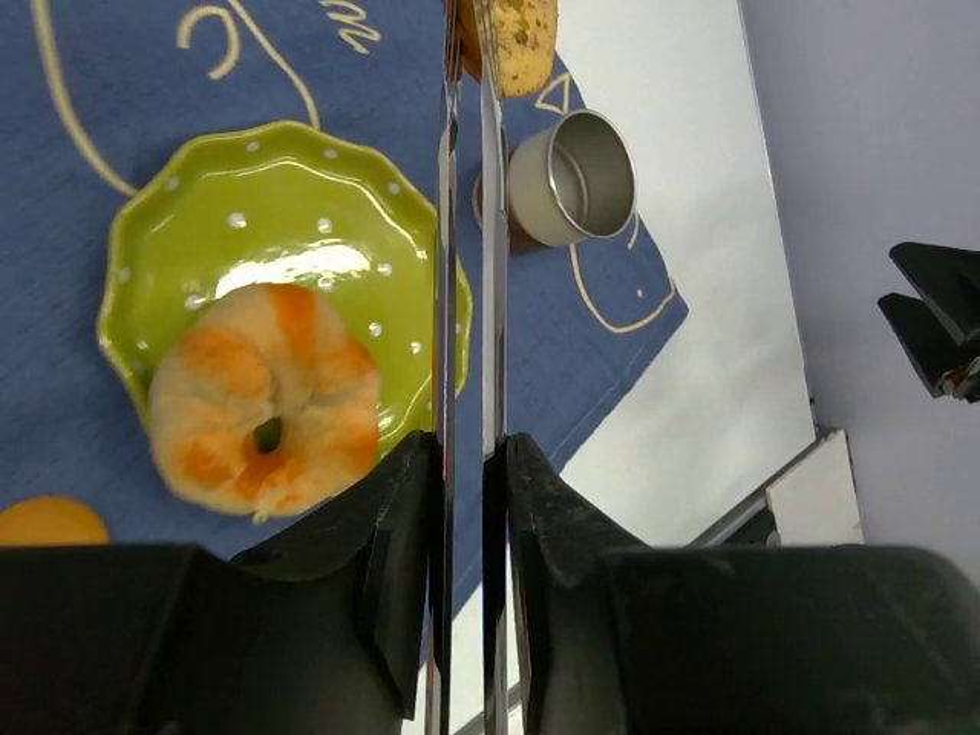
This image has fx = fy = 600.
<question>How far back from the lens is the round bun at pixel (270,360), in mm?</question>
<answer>261 mm</answer>
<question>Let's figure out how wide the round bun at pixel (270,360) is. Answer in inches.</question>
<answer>3.9 in</answer>
